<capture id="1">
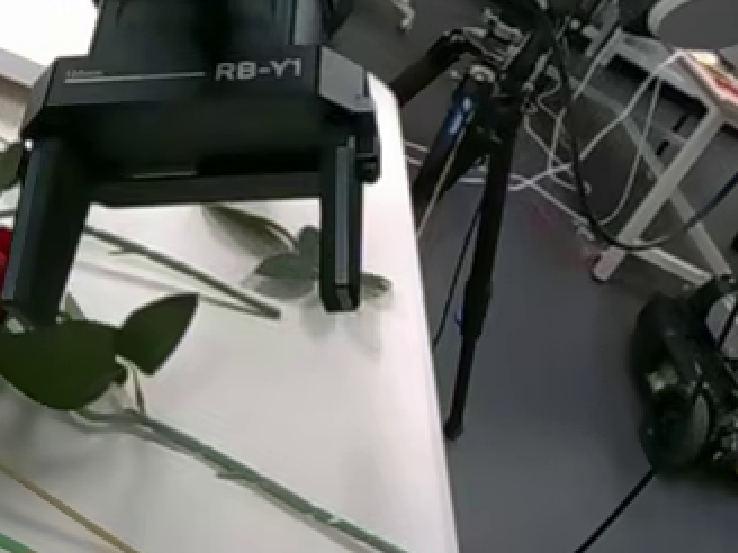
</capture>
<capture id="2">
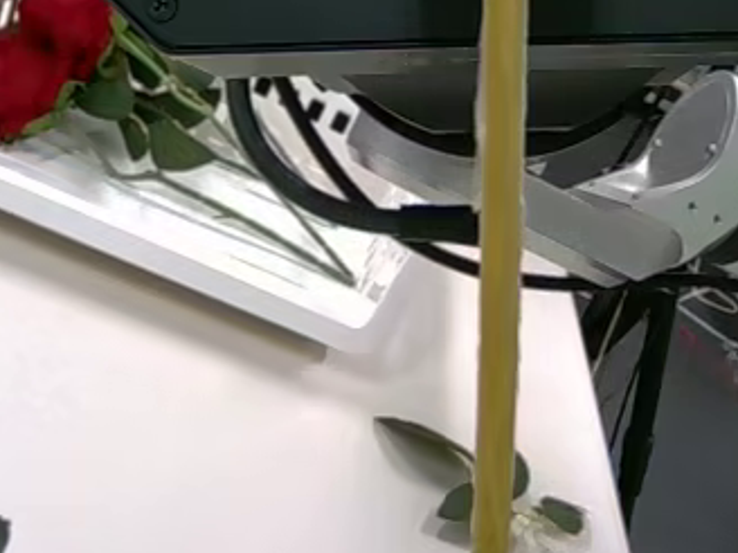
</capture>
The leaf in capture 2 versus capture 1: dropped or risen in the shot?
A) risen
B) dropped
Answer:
A)
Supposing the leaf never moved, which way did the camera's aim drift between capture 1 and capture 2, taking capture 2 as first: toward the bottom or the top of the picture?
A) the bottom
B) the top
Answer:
B)
